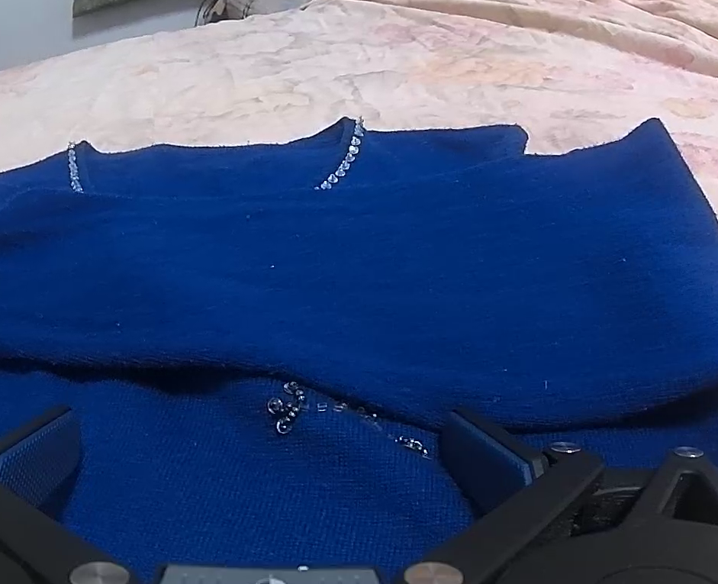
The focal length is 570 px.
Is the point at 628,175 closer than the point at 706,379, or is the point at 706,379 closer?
the point at 706,379

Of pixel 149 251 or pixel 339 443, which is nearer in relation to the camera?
pixel 339 443

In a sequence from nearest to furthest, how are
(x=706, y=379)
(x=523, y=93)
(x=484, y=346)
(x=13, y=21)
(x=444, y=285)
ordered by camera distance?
(x=706, y=379) → (x=484, y=346) → (x=444, y=285) → (x=523, y=93) → (x=13, y=21)

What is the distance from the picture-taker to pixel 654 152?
8.46 inches

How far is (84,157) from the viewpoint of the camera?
0.31 meters

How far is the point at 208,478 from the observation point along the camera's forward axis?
0.14 metres

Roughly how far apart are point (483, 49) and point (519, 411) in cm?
36.7

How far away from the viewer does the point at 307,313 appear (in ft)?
0.60

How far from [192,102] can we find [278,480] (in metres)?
0.33

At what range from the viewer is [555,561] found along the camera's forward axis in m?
0.06

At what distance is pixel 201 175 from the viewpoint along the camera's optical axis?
27.9cm

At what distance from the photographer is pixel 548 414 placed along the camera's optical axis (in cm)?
14.4

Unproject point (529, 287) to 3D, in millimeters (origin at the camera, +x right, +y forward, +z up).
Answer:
(58, 187, 1)

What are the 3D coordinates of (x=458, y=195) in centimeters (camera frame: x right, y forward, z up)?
(4.3, 23.6, 4.0)

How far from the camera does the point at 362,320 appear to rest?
17.9cm

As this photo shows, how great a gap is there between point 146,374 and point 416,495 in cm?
9.1

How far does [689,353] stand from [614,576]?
0.11 m

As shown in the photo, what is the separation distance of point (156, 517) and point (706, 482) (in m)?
0.12

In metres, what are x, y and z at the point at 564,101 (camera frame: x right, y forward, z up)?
(0.133, 0.330, 0.117)

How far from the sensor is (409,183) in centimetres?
25.3

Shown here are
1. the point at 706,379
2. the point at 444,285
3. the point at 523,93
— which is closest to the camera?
the point at 706,379

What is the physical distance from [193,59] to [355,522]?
1.564 ft

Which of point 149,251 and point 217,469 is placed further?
point 149,251
